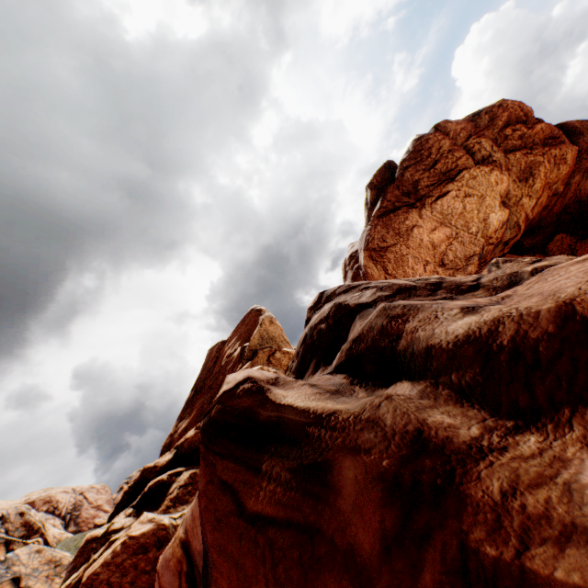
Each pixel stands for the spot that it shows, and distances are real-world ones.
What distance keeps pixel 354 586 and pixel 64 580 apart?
17.2 metres

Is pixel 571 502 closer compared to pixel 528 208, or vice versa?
pixel 571 502

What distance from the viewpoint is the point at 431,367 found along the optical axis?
4531mm

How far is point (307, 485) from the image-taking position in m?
3.97

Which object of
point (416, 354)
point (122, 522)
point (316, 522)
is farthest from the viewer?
point (122, 522)

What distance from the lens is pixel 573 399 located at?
9.80 feet

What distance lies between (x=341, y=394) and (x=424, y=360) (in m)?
1.74

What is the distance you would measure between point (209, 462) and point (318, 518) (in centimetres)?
262

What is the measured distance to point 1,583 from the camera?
2352cm

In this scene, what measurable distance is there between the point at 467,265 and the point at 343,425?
88.3ft

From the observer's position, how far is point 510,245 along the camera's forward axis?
2720 cm

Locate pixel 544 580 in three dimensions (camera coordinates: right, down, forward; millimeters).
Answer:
(1871, 2139, 2197)

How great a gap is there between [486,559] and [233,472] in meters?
3.49

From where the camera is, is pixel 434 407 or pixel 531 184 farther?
pixel 531 184

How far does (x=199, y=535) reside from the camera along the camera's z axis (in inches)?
305

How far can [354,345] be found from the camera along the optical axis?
21.8 feet

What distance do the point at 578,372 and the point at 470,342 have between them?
123cm

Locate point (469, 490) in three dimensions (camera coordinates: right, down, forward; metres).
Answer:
(1.72, 1.92, 2.88)

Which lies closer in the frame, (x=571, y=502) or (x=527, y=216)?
(x=571, y=502)

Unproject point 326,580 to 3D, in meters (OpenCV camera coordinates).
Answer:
(0.37, 3.24, 3.33)

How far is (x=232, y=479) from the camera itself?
466 cm

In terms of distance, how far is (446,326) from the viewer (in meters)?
4.78

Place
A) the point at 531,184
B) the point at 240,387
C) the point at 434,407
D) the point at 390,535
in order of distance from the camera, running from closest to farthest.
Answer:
the point at 390,535
the point at 434,407
the point at 240,387
the point at 531,184
